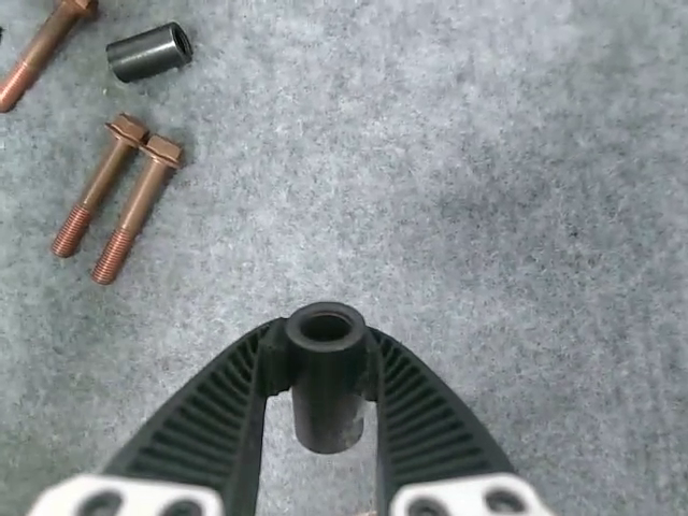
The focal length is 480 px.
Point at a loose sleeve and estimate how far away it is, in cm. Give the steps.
Pixel: (148, 52)
Edges: (109, 67), (188, 39)
Span in pixels = √((188 − 109)² + (67 − 39)²) = 84 px
Real span ≈ 3.8 cm
Depth = focal length × real span / span in pixels = 480 × 3.8 / 84 = 21.7 cm
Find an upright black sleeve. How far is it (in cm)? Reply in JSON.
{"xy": [325, 380], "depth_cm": 11.6}
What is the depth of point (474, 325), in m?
0.21
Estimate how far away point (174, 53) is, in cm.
21.8
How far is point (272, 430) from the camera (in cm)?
21.9
